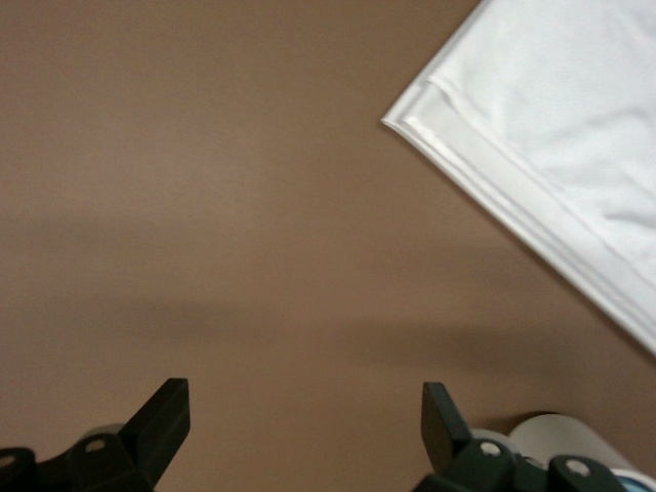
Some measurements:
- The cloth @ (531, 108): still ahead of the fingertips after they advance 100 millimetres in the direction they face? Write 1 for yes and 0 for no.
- 1
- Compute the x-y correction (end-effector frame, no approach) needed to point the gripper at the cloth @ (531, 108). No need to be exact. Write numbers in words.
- one hundred seventy-one millimetres to the right, one hundred sixty-three millimetres up
